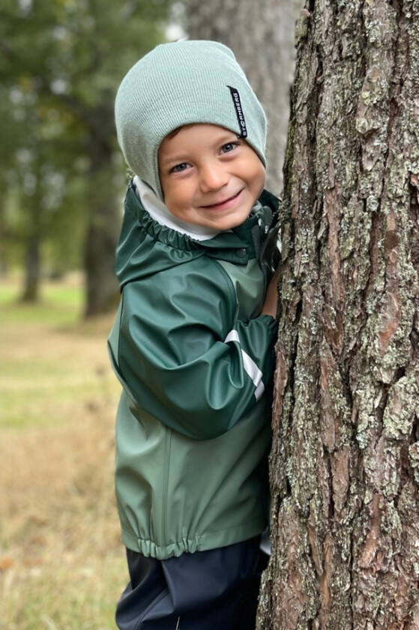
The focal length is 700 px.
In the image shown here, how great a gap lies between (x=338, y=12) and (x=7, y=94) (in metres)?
15.6

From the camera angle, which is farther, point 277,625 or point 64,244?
point 64,244

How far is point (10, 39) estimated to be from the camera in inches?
591

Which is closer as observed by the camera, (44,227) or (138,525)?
(138,525)

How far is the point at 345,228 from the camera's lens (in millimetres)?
1369

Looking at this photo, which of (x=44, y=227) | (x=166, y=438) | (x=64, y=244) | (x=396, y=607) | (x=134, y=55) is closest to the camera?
(x=396, y=607)

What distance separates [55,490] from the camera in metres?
4.41

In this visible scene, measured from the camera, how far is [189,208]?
1.63 metres

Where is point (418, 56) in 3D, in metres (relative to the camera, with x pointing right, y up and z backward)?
(0.38, 0.47, -1.27)

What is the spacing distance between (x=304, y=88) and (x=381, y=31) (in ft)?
0.70

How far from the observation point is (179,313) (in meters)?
1.51

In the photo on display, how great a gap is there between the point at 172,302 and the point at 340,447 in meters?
0.46

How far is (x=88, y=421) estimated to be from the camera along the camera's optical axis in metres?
5.66

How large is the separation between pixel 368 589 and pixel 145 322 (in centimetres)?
70

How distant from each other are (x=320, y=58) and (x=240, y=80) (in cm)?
30

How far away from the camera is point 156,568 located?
5.51ft

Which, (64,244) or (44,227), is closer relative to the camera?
(44,227)

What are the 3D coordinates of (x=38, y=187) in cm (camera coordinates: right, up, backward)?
(-446, 334, -1830)

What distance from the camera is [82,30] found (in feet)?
46.9

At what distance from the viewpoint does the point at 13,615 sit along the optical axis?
2797 mm

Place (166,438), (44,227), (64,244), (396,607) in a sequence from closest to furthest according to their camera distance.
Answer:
(396,607) → (166,438) → (44,227) → (64,244)

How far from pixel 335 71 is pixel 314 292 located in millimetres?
440

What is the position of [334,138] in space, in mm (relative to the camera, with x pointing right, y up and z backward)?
(248, 350, -1390)
